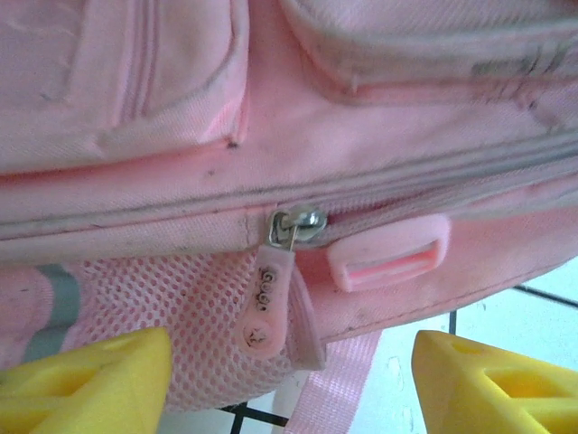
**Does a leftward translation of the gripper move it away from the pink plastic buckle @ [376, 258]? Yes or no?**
yes

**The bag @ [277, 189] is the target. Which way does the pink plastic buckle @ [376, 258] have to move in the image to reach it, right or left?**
left

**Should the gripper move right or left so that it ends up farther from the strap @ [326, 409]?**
left

